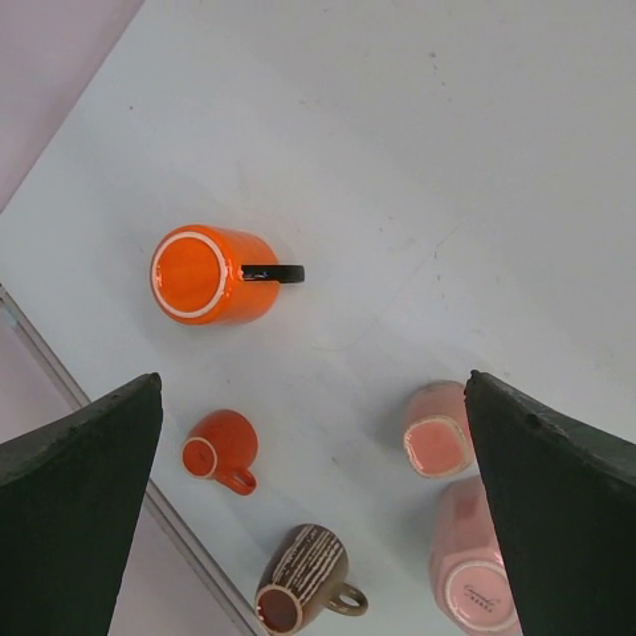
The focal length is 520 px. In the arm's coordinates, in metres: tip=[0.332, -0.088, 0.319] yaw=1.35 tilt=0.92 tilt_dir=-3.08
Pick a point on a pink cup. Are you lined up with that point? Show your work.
Pink cup: pixel (469, 582)
Going straight down, the gripper lands at: (443, 339)
Gap right in the image: about 0.028 m
Gap up in the image: about -0.152 m
Image right, in the arm's axes = (cos(yaw), sin(yaw)) = (cos(1.35), sin(1.35)) = (0.219, 0.976)
Image up, in the arm's axes = (-sin(yaw), cos(yaw)) = (-0.976, 0.219)
Move = gap right * image right + gap up * image up = 0.028 * (0.219, 0.976) + (-0.152) * (-0.976, 0.219) = (0.154, -0.006) m
Goal = tip + move = (0.332, -0.088) + (0.154, -0.006) = (0.486, -0.094) m
Distance to move = sqrt(0.154^2 + (-0.006)^2) = 0.154 m
Lined up (within 0.02 m)? 0.154 >= 0.02, so no
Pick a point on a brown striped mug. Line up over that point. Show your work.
Brown striped mug: pixel (302, 582)
Going straight down, the gripper lands at: (443, 339)
Gap right in the image: about -0.103 m
Gap up in the image: about -0.191 m
Image right, in the arm's axes = (cos(yaw), sin(yaw)) = (cos(1.35), sin(1.35)) = (0.219, 0.976)
Image up, in the arm's axes = (-sin(yaw), cos(yaw)) = (-0.976, 0.219)
Move = gap right * image right + gap up * image up = -0.103 * (0.219, 0.976) + (-0.191) * (-0.976, 0.219) = (0.164, -0.142) m
Goal = tip + move = (0.332, -0.088) + (0.164, -0.142) = (0.496, -0.230) m
Distance to move = sqrt(0.164^2 + (-0.142)^2) = 0.217 m
Lined up already (within 0.02 m)? 0.217 >= 0.02, so no
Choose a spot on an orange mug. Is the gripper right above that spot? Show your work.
Orange mug: pixel (213, 274)
Going straight down, the gripper lands at: (443, 339)
Gap right in the image: about -0.169 m
Gap up in the image: about 0.054 m
Image right, in the arm's axes = (cos(yaw), sin(yaw)) = (cos(1.35), sin(1.35)) = (0.219, 0.976)
Image up, in the arm's axes = (-sin(yaw), cos(yaw)) = (-0.976, 0.219)
Move = gap right * image right + gap up * image up = -0.169 * (0.219, 0.976) + 0.054 * (-0.976, 0.219) = (-0.090, -0.153) m
Goal = tip + move = (0.332, -0.088) + (-0.090, -0.153) = (0.242, -0.241) m
Distance to move = sqrt((-0.090)^2 + (-0.153)^2) = 0.178 m
Lined up (within 0.02 m)? 0.178 >= 0.02, so no
